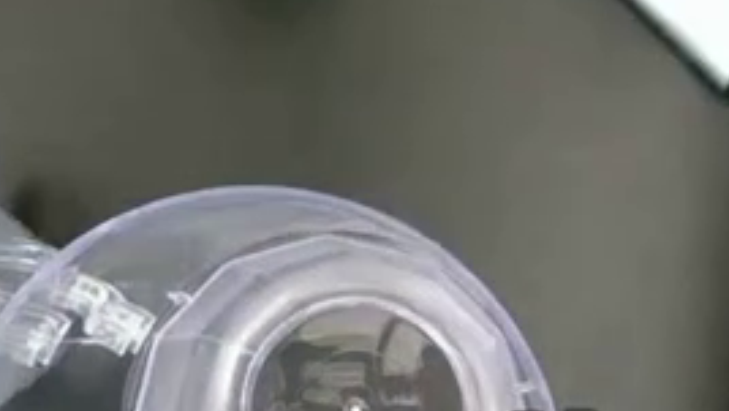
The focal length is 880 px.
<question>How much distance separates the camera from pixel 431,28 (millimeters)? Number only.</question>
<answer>450</answer>
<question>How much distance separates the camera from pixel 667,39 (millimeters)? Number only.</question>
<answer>434</answer>
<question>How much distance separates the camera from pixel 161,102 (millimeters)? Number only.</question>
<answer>451</answer>
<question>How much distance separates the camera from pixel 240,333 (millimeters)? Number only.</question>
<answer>142</answer>
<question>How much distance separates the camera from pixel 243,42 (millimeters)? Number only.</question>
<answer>458</answer>
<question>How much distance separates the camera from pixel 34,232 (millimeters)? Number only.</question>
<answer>432</answer>
